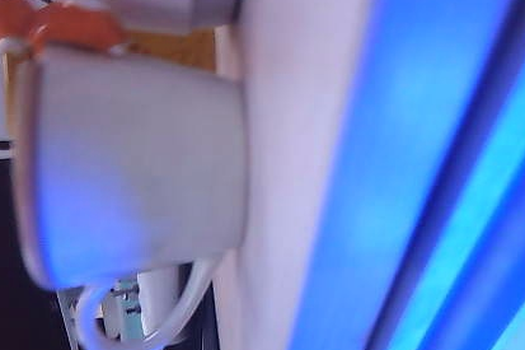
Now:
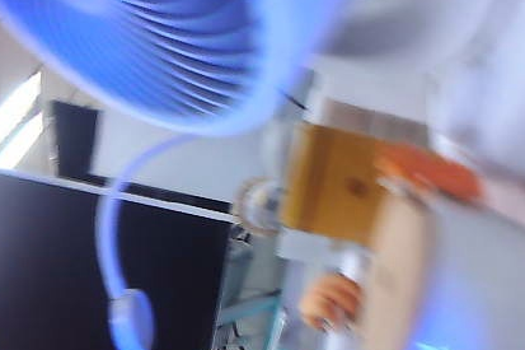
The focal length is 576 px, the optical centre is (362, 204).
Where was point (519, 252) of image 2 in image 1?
[178, 98]
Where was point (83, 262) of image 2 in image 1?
out of view
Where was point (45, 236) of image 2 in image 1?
out of view
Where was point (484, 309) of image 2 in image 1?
[133, 167]
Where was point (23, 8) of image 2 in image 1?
out of view
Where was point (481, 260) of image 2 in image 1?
[119, 112]
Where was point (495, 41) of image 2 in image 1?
out of view
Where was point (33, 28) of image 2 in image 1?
out of view
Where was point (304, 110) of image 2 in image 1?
hidden
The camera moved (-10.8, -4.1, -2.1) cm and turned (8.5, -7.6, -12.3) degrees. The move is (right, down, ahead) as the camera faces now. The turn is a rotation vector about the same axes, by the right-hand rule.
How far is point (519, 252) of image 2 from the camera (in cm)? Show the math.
In image 1: (178, 98)
Lens distortion: small
Without the rotation = (178, 98) rotated by (-8.5, 7.6, 12.3) degrees = (278, 159)
Parallax in x = 278 - 519 = -241 px
Pixels from centre = 278 - 362 = -84 px
Depth = (focal length * move right - pixels from centre * move ahead) / parallax = (576 * (-10.8) - (-84) * (-2.1)) / (-241) = (-6220.8 - 176.4) / (-241) = -6397.2 / (-241) = 26.5 cm
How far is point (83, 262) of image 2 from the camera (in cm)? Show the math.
In image 1: out of view, so can't triangulate
Depth: about 73.6 cm
